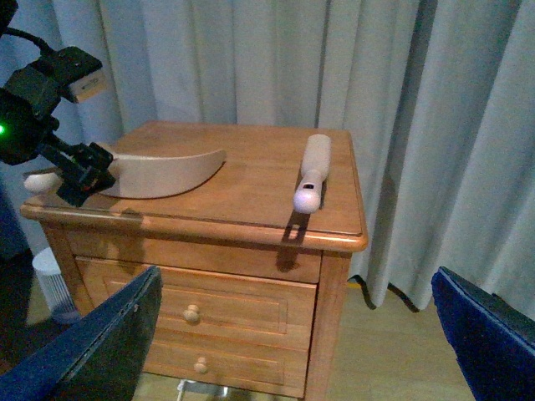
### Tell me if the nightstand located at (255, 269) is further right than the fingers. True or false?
False.

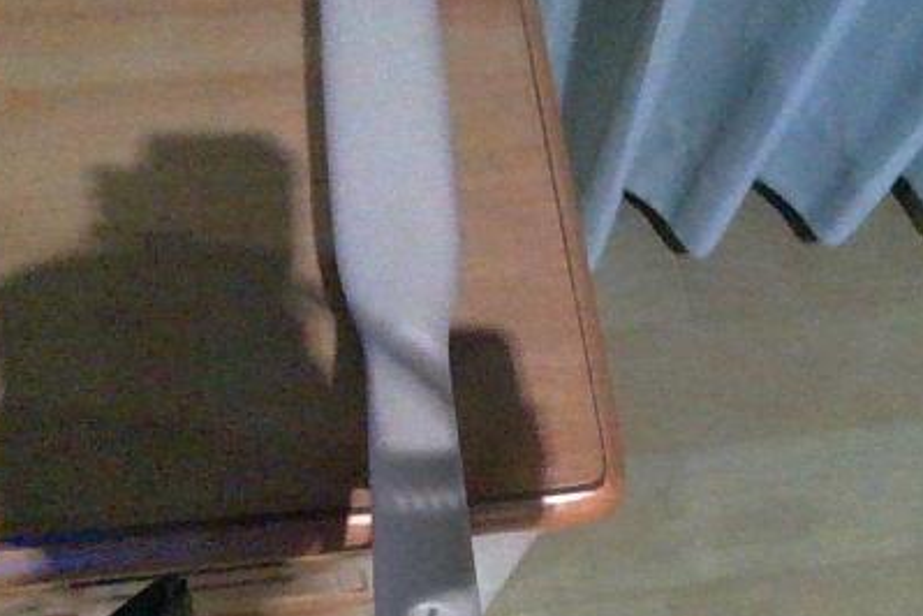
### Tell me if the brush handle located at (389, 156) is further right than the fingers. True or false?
False.

